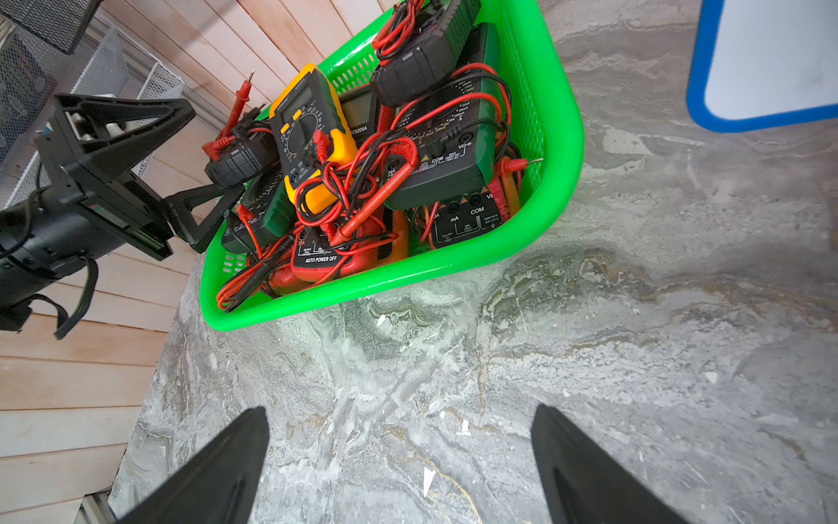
Is the basket at pixel (548,135) within a radius of 300 mm around the gripper fingertips?
Yes
Which way, up or down in its own camera frame, should the end effector shift to point directly at the yellow-trimmed grey multimeter?
up
How deep is the yellow-trimmed grey multimeter relative to the fingertips, in the gripper's pointing direction in millimeters? Number only.
228
Estimate the left/right move needed to align the gripper with the yellow-trimmed grey multimeter. Measure in millimeters. Number only. Positive means right.
-91
